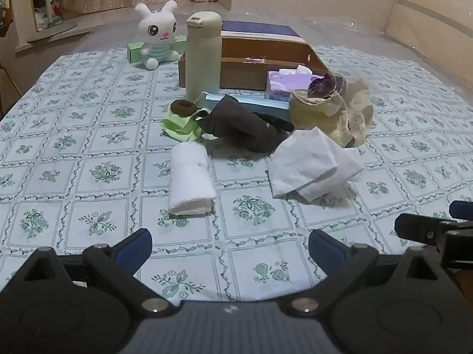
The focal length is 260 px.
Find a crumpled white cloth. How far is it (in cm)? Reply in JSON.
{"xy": [313, 165], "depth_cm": 31.8}
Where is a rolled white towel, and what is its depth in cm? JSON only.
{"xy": [191, 180], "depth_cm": 31.1}
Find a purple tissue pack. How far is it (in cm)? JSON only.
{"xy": [285, 85], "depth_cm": 44.4}
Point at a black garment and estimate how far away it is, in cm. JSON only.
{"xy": [244, 124], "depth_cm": 35.3}
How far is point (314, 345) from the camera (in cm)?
4.5
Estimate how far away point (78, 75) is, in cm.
60.4
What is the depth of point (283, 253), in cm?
27.7
